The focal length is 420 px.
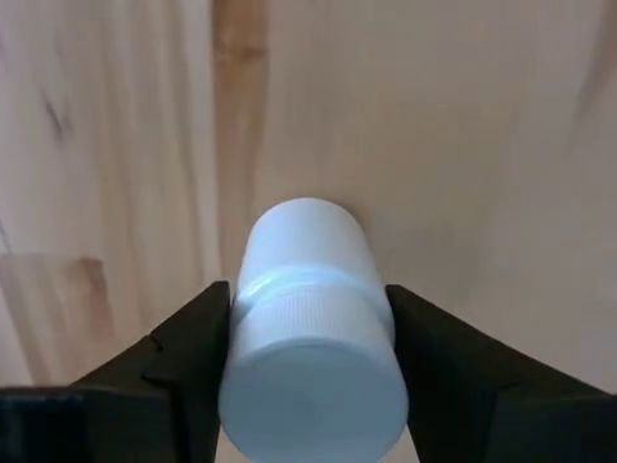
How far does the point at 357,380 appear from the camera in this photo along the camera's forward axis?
7.3cm

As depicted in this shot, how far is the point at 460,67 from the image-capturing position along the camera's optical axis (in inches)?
4.64

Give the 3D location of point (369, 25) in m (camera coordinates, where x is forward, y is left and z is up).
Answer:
(0.113, -0.016, 0.055)

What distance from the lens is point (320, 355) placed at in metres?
0.071

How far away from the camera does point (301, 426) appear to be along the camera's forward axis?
0.076 meters

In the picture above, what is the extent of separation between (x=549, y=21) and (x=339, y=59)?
0.054 meters

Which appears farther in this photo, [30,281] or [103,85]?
[30,281]

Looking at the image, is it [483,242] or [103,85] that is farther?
[483,242]

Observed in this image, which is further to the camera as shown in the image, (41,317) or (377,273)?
(41,317)

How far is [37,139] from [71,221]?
29 mm

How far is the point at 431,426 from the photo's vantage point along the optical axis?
8.3 centimetres

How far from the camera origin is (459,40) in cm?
11.5

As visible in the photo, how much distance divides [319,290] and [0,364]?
0.168m

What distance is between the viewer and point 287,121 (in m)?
0.124

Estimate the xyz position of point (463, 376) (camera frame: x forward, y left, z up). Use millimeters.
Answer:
(71, -26, -24)

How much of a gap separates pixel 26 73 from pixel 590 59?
159 millimetres

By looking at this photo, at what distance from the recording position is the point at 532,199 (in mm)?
135

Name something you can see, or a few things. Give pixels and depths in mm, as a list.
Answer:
- all-white pill bottle (310,327): 72 mm
